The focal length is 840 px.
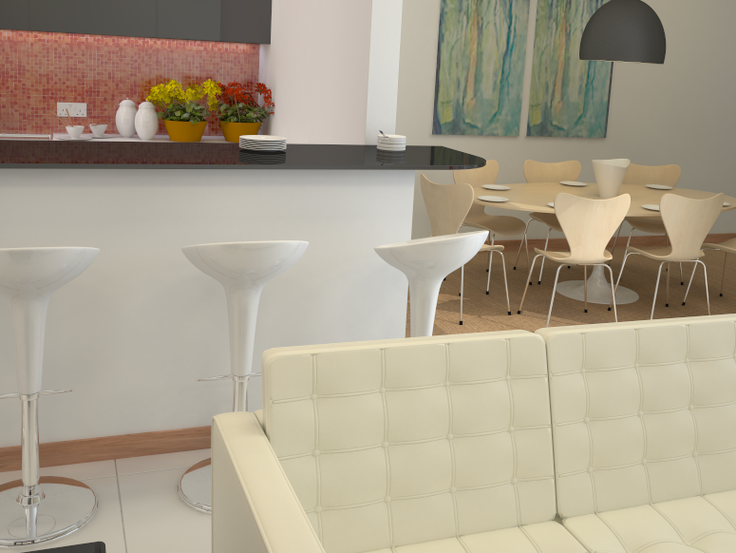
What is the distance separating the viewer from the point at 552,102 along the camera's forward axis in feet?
23.8

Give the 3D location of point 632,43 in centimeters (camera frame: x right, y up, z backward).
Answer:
(180, 158, -555)

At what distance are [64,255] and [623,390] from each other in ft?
5.75

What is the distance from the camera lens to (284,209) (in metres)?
3.46

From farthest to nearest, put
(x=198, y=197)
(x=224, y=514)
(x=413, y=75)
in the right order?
(x=413, y=75), (x=198, y=197), (x=224, y=514)

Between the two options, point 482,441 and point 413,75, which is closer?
point 482,441

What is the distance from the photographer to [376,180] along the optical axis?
140 inches

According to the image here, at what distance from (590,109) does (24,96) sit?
467 centimetres

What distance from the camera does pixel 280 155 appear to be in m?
3.58

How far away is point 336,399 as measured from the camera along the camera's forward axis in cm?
214

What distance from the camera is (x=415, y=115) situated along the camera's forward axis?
6865mm

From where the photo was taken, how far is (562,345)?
2.36 meters

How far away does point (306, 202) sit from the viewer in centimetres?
348

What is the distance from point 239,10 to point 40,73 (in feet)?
4.80

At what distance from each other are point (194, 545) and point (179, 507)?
9.9 inches

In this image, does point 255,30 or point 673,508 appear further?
point 255,30

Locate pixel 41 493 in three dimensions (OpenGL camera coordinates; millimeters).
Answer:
(-1145, -755, -3062)

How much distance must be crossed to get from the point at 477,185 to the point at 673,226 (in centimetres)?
160

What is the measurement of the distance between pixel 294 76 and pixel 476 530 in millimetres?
3757

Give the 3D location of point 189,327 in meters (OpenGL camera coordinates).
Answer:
(-0.72, -0.20, -3.46)

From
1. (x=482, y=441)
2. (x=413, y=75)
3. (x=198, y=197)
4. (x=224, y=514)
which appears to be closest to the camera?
(x=224, y=514)

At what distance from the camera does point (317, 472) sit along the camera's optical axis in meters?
2.12

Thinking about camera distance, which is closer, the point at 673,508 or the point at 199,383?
the point at 673,508
